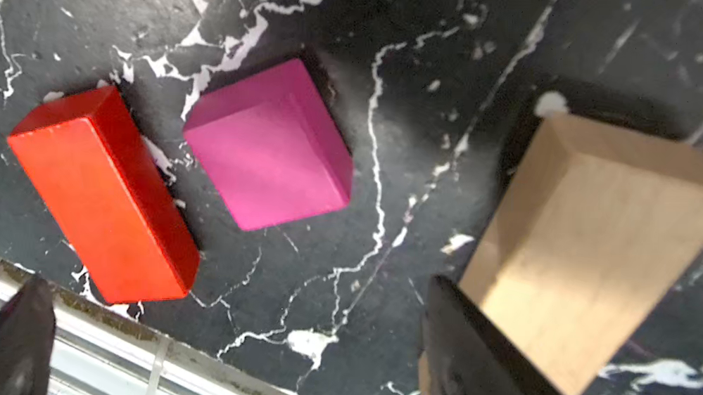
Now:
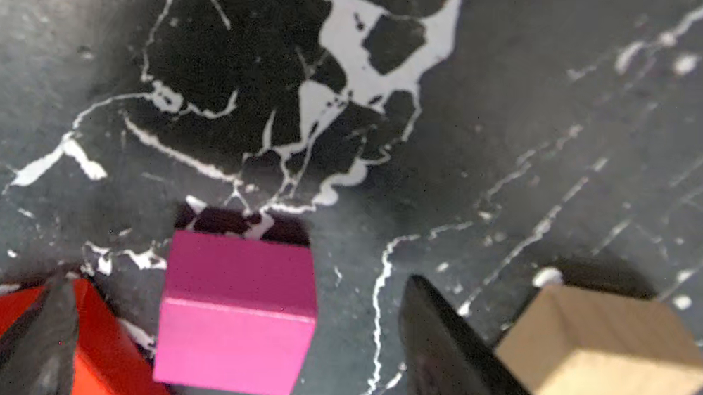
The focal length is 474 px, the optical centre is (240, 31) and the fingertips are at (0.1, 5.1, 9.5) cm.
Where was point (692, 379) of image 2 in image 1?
out of view
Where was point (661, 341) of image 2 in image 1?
[676, 165]
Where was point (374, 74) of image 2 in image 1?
out of view
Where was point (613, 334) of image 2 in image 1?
[613, 149]
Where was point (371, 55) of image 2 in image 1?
out of view
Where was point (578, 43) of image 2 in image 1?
out of view
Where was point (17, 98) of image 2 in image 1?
out of view
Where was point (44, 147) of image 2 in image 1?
out of view
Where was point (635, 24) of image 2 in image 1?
out of view
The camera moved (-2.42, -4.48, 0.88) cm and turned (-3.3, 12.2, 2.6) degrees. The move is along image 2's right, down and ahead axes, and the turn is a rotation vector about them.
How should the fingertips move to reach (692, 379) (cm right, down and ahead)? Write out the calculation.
Same point in image 1: out of view, so can't triangulate
Depth by eye ≈ 9.5 cm
Right of the camera ≈ 9.1 cm
Down from the camera ≈ 6.5 cm
Offset = (right, down, depth) - fingertips = (9.1, 6.5, 9.5) - (0.1, 5.1, 9.5) = (9.0, 1.4, 0.0) cm
Between the fingers? no
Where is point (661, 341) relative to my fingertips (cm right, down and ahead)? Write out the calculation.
Same point in image 1: (676, 165)
Lens distortion: small
Corrected for the turn = (676, 165) rotated by (3.3, -12.2, -2.6) degrees = (518, 104)
Disparity in y = 104 - 341 = -237 px
Pixels from centre = 104 - 31 = 73 px
Depth = (focal length * move down - pixels from centre * move ahead) / disparity = (474 * (-4.48) - 73 * 0.88) / (-237) = (-2123.52 - 64.24) / (-237) = -2187.76 / (-237) = 9.2 cm
Right of the camera ≈ 8.2 cm
Down from the camera ≈ 5.6 cm
Offset = (right, down, depth) - fingertips = (8.2, 5.6, 9.2) - (0.1, 5.1, 9.5) = (8.1, 0.5, -0.3) cm
Between the fingers? no
